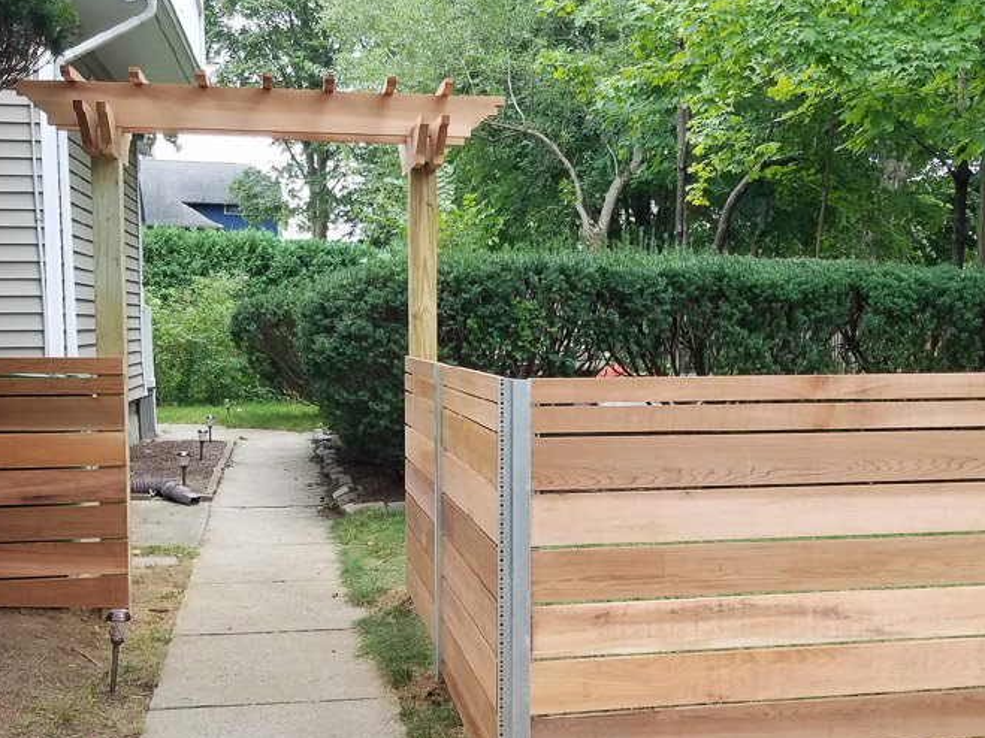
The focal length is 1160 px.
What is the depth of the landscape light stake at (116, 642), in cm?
465.6
